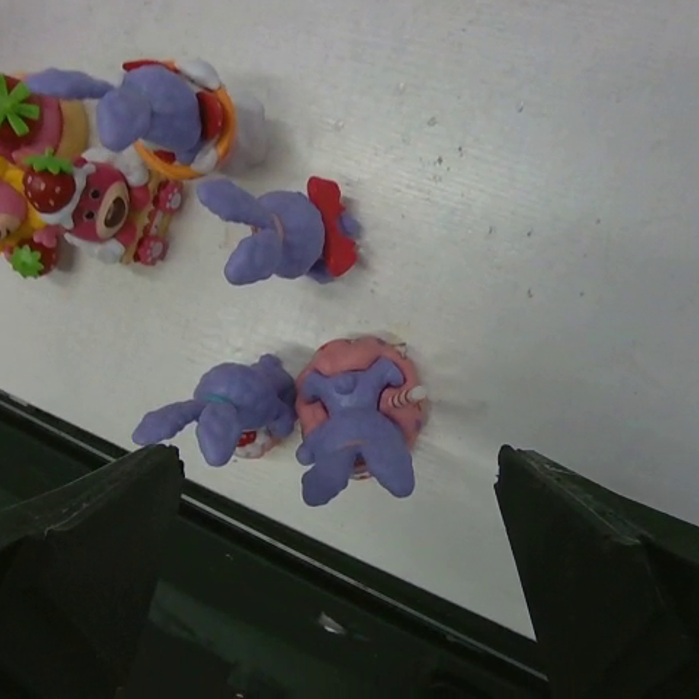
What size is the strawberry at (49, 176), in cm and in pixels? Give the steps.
True size ≈ 2.5 cm
Edges: (49, 150), (49, 213)
Size in the image = 213 - 150 = 63 px
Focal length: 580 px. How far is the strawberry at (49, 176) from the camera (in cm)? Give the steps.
Distance from the camera = focal length * true size / size in the image = 580 * 2.5 / 63 = 23.0 cm
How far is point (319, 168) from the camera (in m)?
0.268
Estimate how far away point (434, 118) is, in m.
0.252
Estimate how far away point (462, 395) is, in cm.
25.9
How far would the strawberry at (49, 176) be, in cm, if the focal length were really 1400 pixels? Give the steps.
Distance from the camera = focal length * true size / size in the image = 1400 * 2.5 / 63 = 55.6 cm
